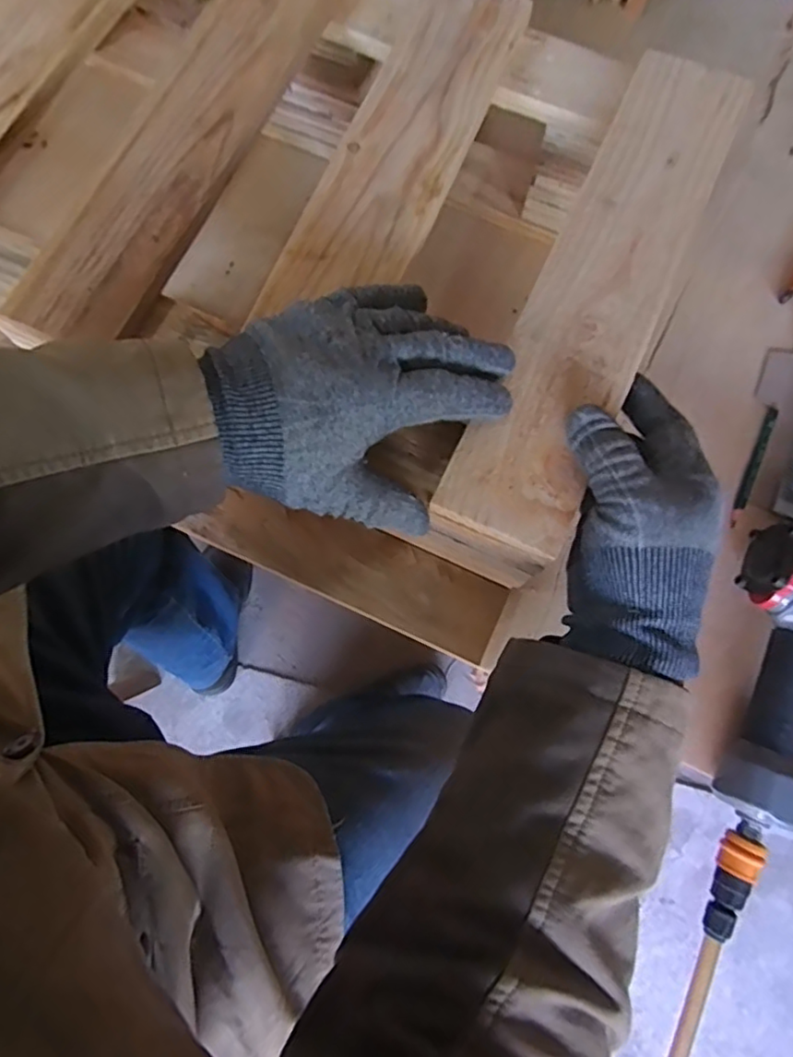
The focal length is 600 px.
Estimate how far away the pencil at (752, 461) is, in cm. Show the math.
Edges: (774, 408), (731, 527)
Physical span across the view ≈ 10.0 cm
Span in pixels = √((774 − 731)² + (527 − 408)²) = 127 px
Depth = focal length × physical span ÷ span in pixels = 600 × 10.0 ÷ 127 = 47.2 cm
